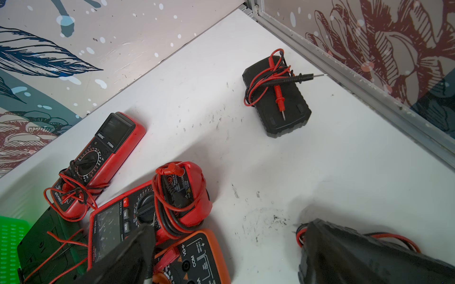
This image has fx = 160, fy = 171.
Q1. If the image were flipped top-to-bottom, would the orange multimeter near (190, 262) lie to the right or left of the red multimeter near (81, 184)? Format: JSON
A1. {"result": "right"}

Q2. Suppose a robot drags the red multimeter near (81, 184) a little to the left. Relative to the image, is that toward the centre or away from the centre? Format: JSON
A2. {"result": "away from the centre"}

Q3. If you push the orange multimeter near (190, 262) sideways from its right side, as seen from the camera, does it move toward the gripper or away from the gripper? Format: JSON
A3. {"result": "away from the gripper"}

